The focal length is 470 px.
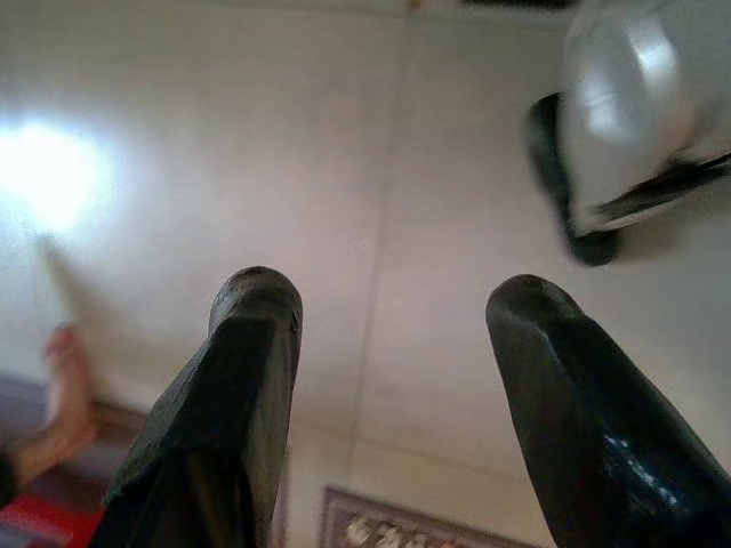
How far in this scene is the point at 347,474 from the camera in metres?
0.71

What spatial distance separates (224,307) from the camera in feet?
0.27

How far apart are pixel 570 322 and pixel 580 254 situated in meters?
0.46

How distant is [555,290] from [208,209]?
23.94 inches

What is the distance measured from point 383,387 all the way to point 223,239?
306 millimetres

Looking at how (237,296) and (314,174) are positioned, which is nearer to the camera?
(237,296)

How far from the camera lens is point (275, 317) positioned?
76 mm

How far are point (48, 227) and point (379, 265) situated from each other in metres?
0.57

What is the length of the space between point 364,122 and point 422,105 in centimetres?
6.9

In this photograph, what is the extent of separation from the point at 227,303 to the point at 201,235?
1.999ft

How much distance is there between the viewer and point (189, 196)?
63.6 centimetres

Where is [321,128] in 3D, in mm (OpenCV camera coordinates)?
(-60, -173, 554)

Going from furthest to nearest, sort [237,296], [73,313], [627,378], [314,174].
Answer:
[73,313] > [314,174] > [237,296] > [627,378]

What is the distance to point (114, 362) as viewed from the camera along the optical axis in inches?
32.10

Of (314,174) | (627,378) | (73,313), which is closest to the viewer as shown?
(627,378)

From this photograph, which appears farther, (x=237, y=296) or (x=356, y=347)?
(x=356, y=347)

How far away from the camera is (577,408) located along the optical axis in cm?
6.4

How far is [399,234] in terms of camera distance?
57.5cm

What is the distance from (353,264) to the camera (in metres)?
0.60

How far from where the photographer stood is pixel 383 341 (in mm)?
626

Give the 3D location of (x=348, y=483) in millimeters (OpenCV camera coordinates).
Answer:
(-34, 333, 714)

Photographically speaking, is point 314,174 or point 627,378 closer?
point 627,378

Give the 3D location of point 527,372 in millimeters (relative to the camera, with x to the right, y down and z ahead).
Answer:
(28, 18, 83)
